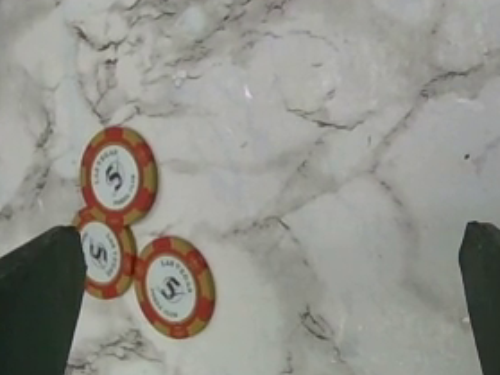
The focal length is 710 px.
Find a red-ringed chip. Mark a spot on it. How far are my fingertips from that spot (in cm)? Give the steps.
Where the fingertips would meet: pixel (271, 242), depth ≈ 14.9 cm
Red-ringed chip: pixel (174, 275), depth ≈ 27.1 cm
Ahead = object depth − fingertip depth = 27.1 − 14.9 = 12.2 cm
Right of the fingertips ≈ -4.2 cm
Down from the fingertips ≈ 2.9 cm
Straight-line distance = √(ahead² + right² + down²) = √(12.2² + (-4.2)² + 2.9²) = 13.2 cm
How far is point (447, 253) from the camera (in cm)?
21.2
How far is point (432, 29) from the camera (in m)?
0.208
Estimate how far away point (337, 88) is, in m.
0.228
